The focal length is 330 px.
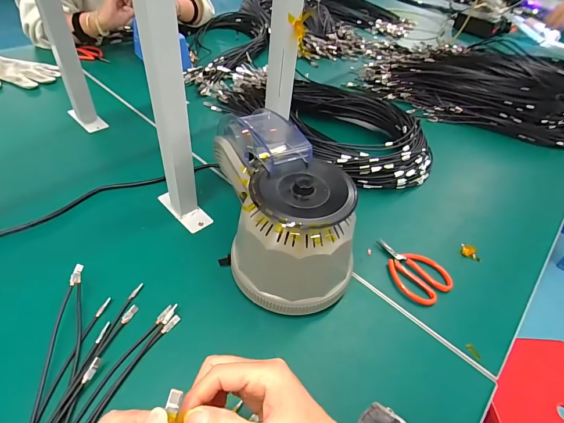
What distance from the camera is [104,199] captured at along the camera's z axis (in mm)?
524

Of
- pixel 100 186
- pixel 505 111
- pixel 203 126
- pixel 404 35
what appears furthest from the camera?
pixel 404 35

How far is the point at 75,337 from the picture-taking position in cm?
37.2

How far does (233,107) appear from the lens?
0.771 m

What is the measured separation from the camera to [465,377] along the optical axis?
1.246 feet

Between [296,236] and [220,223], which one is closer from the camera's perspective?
[296,236]

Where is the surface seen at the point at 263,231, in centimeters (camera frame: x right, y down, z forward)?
(-2.0, 2.2, 35.9)

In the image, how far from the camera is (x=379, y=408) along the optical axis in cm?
28.7

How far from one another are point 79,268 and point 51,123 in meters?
0.425

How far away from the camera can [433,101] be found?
0.853 metres

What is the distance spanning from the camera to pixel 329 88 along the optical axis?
752 millimetres

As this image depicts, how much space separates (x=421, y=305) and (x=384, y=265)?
0.073m

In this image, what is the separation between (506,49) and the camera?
997 mm

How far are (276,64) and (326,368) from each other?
411 millimetres

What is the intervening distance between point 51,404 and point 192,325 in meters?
0.148

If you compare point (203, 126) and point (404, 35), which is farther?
point (404, 35)

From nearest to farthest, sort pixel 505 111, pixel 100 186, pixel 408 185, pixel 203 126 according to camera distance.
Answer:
pixel 100 186, pixel 408 185, pixel 203 126, pixel 505 111

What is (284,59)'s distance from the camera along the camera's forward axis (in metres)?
0.478

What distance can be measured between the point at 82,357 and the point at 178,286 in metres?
0.123

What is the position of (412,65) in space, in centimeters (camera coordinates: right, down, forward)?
(35.0, -39.0, 89.3)

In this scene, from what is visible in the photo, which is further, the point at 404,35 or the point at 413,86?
the point at 404,35

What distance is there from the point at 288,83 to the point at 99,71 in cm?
57.3

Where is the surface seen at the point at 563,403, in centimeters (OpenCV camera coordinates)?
(54.5, 37.2, 64.6)
